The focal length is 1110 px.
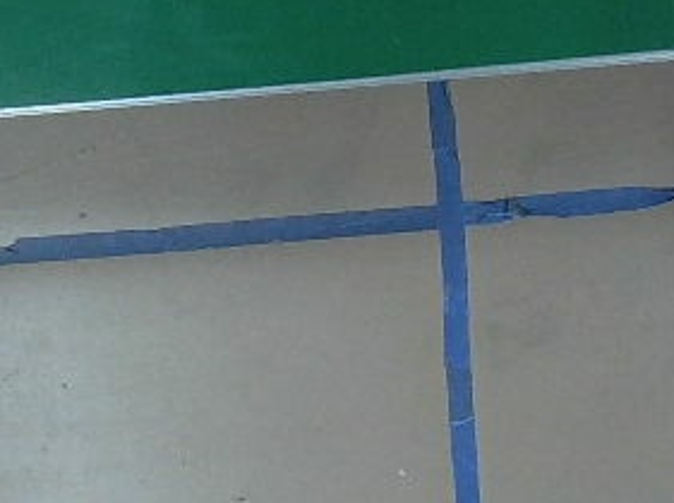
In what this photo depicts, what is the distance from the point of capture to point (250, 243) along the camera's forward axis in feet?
1.459

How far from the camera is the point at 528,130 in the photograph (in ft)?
1.457

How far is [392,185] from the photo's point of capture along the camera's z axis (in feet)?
1.457

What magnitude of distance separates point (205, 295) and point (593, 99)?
0.173 metres

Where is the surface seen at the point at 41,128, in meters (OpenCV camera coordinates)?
(-0.117, -0.049, 0.441)

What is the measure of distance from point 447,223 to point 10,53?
179 mm

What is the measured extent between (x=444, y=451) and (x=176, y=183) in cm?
15.4

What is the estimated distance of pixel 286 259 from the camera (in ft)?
1.461

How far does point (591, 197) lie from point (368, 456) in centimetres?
13.8

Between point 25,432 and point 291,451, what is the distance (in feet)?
0.358

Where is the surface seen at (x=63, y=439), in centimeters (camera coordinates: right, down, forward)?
(-11.2, 7.7, 44.8)

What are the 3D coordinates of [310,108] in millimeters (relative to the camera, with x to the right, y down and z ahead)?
(-11, -56, 442)

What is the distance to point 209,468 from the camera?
45.0 cm

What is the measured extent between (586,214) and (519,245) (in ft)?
0.096

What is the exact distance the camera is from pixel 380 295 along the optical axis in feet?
1.466

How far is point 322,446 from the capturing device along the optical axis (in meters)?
0.450

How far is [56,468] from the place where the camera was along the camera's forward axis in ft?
1.472

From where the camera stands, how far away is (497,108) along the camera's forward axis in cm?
44.3
